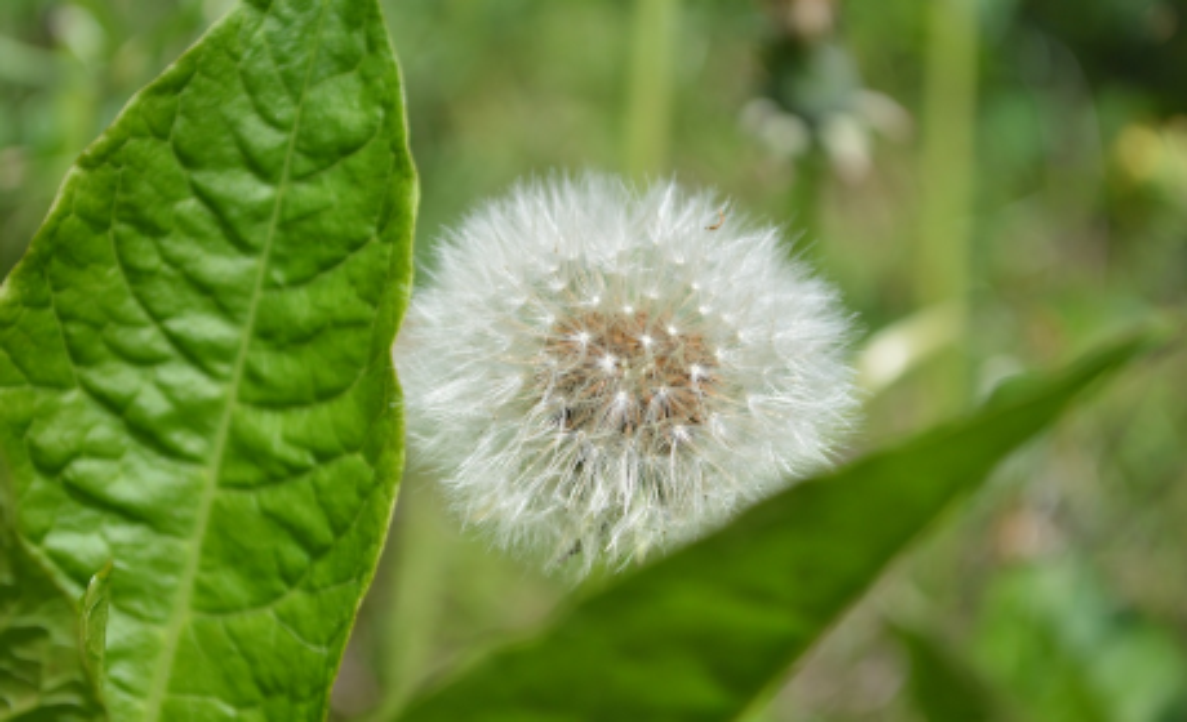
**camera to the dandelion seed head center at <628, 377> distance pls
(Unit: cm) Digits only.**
17.7

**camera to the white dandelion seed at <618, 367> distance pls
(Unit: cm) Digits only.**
17.7

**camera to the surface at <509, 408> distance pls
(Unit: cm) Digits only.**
17.7

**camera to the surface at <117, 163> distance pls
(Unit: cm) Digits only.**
13.2

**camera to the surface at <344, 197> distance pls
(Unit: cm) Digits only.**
13.3

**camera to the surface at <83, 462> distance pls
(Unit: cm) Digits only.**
13.5

